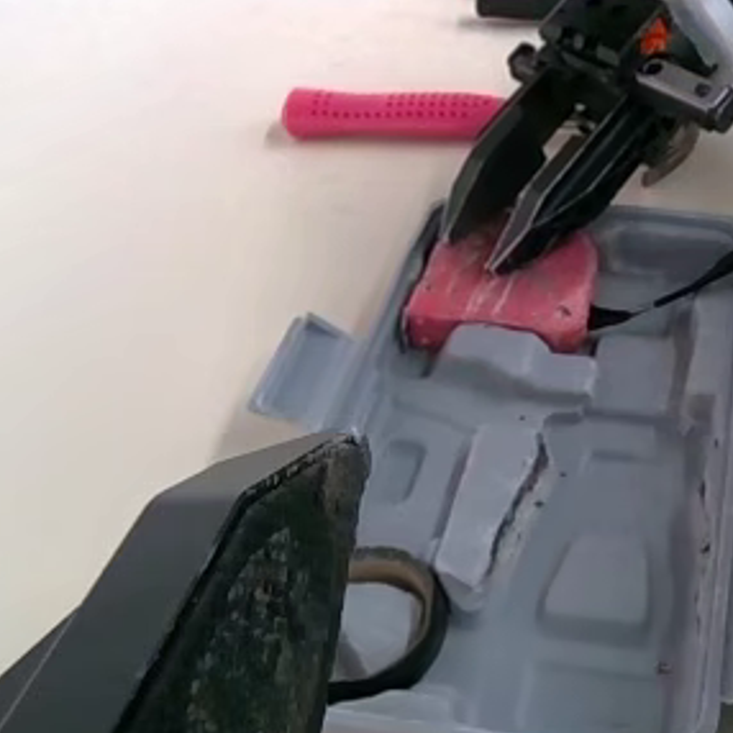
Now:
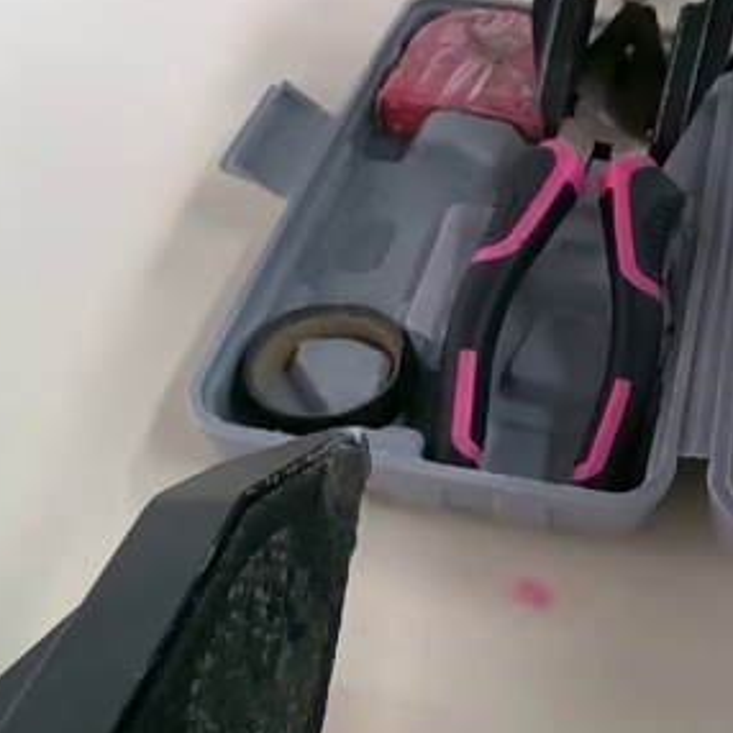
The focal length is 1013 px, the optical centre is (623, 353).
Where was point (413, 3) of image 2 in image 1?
[433, 212]
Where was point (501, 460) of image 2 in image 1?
[538, 709]
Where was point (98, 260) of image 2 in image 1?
[134, 504]
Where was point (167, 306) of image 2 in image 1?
hidden
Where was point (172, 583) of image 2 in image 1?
on the gripper
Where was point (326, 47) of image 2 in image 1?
[353, 260]
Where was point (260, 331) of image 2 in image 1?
hidden
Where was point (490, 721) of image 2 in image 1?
out of view
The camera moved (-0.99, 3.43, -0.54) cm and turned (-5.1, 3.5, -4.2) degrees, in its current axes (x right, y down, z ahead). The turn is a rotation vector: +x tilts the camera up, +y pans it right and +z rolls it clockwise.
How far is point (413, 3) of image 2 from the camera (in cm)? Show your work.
Match in image 1: (433, 212)
Lens distortion: small
Corrected for the turn = (433, 212) rotated by (5.1, -3.5, 4.2) degrees = (379, 100)
Shift in y = 100 − 3 = 97 px
Pixels from centre = 100 − 353 = -253 px
Depth = (focal length × move down − pixels from centre × move ahead) / shift = (1013 × 3.43 − (-253) × (-0.54)) / 97 = (3474.59 − 136.62) / 97 = 3337.97 / 97 = 34.4 cm
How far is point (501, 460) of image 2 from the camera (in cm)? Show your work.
Match in image 1: (538, 709)
Lens distortion: small
Corrected for the turn = (538, 709) rotated by (5.1, -3.5, 4.2) degrees = (456, 604)
Shift in y = 604 − 460 = 144 px
Pixels from centre = 604 − 353 = 251 px
Depth = (focal length × move down − pixels from centre × move ahead) / shift = (1013 × 3.43 − 251 × (-0.54)) / 144 = (3474.59 − (-135.54)) / 144 = 3610.13 / 144 = 25.1 cm
